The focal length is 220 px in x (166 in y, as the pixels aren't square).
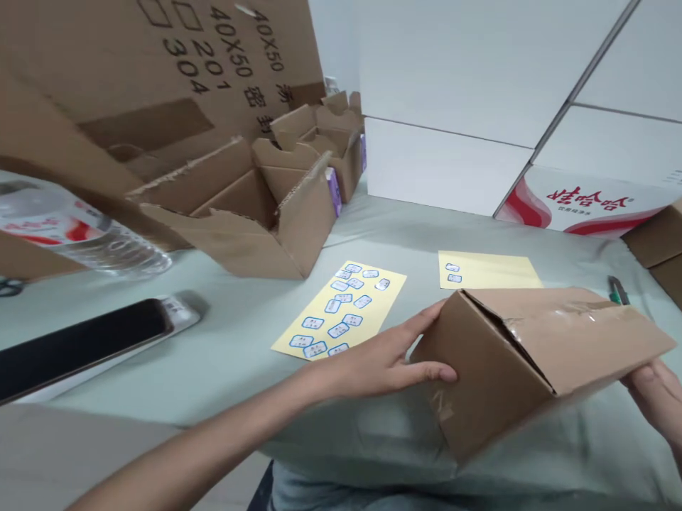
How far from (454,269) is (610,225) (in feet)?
1.507

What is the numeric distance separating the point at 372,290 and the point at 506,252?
0.319 m

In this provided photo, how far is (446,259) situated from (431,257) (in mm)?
33

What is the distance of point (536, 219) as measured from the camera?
1.475 ft

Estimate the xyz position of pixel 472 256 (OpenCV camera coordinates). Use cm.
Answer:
(26.7, 0.3, 41.5)

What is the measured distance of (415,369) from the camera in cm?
17.8

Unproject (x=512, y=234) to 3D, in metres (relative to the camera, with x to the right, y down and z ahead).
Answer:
(0.417, -0.072, 0.460)

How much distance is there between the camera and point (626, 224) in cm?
35.4

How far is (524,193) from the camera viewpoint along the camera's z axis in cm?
41.1

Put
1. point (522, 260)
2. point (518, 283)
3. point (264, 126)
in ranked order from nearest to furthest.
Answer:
point (518, 283)
point (522, 260)
point (264, 126)

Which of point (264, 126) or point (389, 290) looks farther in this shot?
point (264, 126)

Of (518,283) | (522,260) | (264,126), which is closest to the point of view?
(518,283)

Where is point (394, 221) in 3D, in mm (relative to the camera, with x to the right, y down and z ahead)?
(124, -108, 526)

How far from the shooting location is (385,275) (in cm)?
40.8

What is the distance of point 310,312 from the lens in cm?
38.0

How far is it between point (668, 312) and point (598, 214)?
0.996ft

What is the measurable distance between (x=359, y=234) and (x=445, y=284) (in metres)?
0.231

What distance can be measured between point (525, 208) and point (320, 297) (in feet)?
1.741

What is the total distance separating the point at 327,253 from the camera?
46.9 cm

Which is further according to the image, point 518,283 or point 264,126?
point 264,126

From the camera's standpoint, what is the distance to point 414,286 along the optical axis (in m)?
0.389

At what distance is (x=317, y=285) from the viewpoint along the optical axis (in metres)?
0.418
